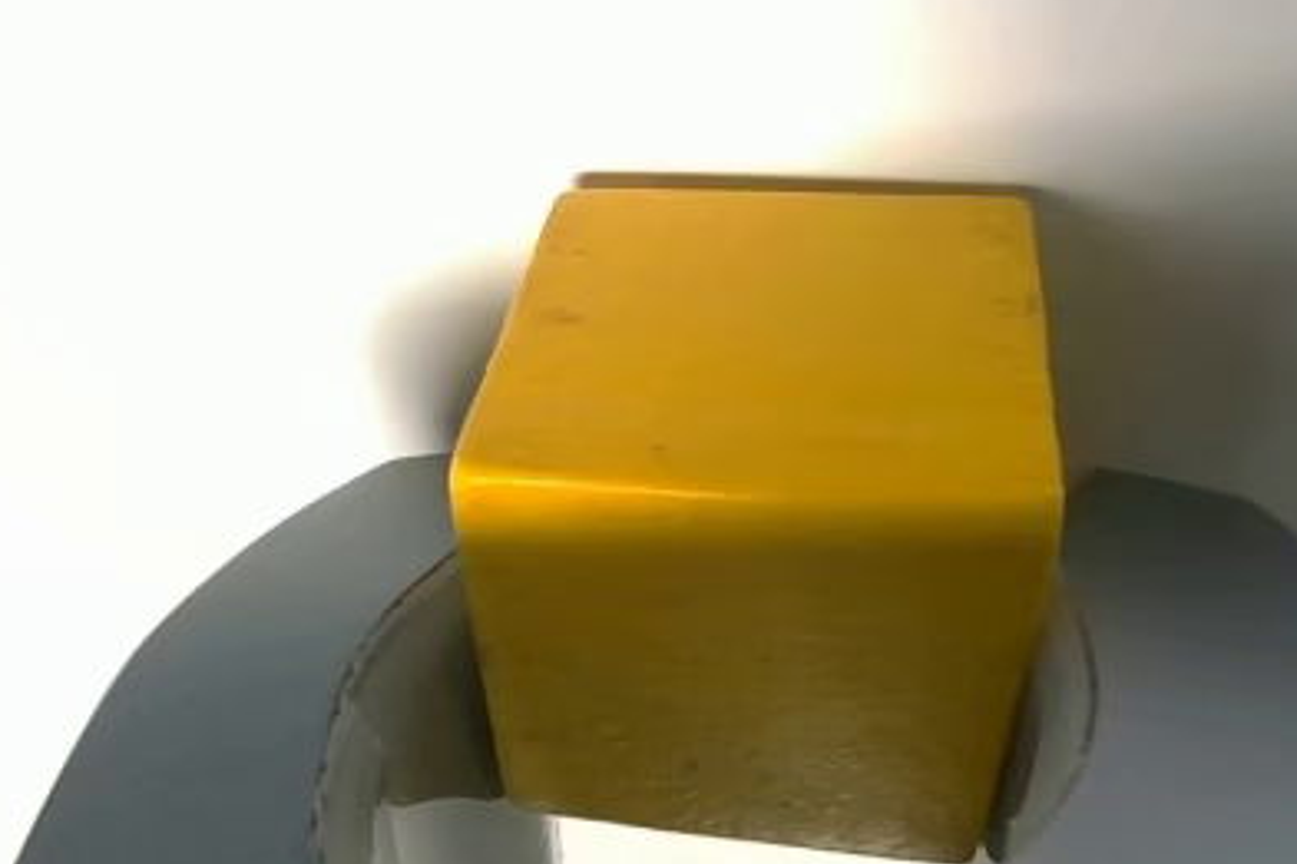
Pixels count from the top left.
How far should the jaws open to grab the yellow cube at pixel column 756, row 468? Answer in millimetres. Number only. 39
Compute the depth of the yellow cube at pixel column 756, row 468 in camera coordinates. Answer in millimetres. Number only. 86
